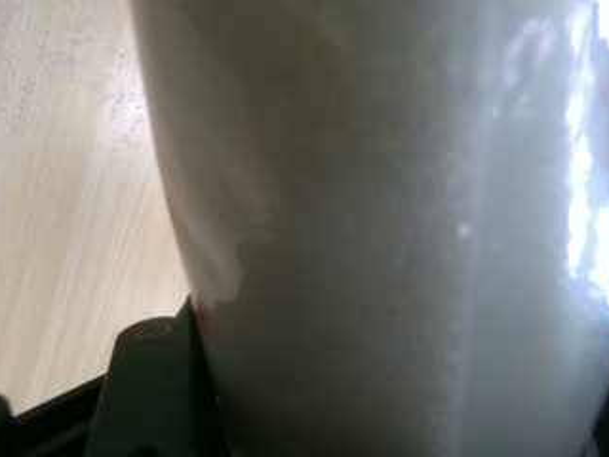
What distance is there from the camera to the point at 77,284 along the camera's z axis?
239mm

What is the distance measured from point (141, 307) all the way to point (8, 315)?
120 millimetres

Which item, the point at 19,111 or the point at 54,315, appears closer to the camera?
the point at 19,111

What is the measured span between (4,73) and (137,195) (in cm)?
11.4

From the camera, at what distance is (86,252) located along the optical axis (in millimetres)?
239

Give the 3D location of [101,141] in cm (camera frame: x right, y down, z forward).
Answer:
(-10.5, -4.5, 22.2)

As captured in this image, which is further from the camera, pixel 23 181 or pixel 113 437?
pixel 23 181

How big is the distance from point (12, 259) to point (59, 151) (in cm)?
5.3

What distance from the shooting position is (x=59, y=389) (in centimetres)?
25.5

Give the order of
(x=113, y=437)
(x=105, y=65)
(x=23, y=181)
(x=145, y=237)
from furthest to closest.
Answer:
(x=145, y=237) → (x=105, y=65) → (x=23, y=181) → (x=113, y=437)

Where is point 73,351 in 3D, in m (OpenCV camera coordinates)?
(-0.137, 0.073, 0.255)

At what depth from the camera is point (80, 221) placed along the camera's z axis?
227 millimetres

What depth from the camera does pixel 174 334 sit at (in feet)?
0.245

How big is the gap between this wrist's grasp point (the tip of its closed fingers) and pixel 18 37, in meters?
0.155

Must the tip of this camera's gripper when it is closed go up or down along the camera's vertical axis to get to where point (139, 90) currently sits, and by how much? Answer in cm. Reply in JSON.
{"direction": "up", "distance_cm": 8.4}

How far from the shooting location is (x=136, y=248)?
286mm

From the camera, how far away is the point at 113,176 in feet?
0.789

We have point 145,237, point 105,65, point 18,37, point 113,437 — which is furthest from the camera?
point 145,237

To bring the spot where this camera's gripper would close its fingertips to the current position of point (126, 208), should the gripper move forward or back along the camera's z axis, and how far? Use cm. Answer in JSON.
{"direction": "forward", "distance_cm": 15.0}

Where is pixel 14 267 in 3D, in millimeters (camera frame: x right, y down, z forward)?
(-130, 18, 194)

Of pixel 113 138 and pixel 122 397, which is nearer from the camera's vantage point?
pixel 122 397

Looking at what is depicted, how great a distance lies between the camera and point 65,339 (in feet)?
0.803

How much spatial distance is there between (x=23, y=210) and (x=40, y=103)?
0.047 m

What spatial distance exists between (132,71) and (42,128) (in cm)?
6.3

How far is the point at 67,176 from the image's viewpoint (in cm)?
20.7

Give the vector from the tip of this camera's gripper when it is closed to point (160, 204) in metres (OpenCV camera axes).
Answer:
(-0.117, -0.023, 0.188)

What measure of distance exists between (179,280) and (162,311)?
2.9cm
